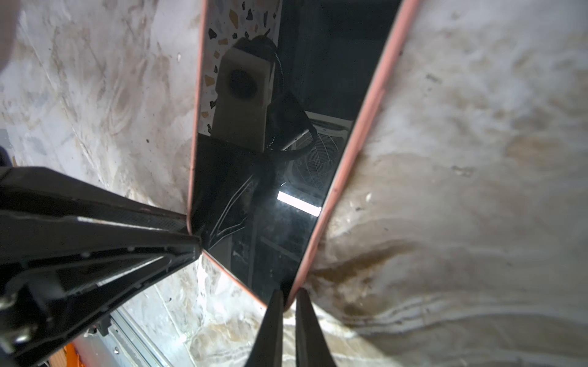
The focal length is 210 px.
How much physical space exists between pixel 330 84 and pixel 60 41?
254 millimetres

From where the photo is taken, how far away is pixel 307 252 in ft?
0.29

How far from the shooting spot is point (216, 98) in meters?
0.10

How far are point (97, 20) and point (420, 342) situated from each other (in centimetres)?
25.1

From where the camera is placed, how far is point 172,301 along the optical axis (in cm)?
17.7

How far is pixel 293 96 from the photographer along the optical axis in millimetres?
78

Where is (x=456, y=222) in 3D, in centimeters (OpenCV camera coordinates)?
(5.1, 1.2, 6.4)

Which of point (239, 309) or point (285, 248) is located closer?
point (285, 248)

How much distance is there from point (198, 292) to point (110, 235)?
3.26 inches

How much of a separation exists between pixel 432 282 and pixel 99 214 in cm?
14.9

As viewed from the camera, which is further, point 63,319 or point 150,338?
point 150,338

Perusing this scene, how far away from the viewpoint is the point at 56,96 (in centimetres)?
21.3

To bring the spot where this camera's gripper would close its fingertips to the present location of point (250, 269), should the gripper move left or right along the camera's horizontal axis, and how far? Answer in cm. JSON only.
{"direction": "left", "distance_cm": 2.1}

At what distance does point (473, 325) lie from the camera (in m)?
0.07

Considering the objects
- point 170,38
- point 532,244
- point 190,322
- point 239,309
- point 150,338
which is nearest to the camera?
point 532,244

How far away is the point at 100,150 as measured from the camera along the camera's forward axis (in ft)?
0.61

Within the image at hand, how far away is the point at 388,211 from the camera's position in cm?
7.3

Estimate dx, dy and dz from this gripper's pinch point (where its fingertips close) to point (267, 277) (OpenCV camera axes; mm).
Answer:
(-11, -5, 10)

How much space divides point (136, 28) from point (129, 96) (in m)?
0.04

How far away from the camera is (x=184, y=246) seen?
0.11 m

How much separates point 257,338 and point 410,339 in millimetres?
59

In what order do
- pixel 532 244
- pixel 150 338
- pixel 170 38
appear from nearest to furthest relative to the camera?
1. pixel 532 244
2. pixel 170 38
3. pixel 150 338

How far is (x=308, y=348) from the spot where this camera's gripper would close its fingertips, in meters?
0.03

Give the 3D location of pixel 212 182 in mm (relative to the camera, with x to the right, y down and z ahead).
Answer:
(-42, 0, 112)

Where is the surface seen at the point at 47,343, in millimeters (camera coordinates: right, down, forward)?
(-107, 67, 91)

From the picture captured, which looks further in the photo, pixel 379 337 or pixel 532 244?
pixel 379 337

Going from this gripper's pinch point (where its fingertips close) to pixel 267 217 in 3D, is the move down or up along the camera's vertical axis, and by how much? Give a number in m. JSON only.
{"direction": "up", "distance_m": 0.035}
